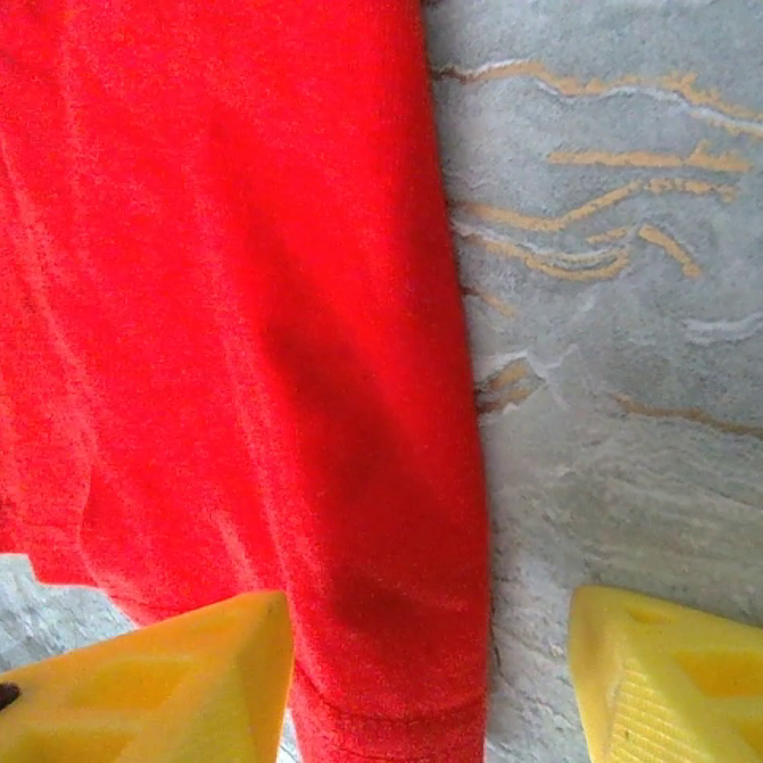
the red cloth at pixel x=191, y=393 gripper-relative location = left by 4.9 cm; up by 1.5 cm; forward by 4.5 cm
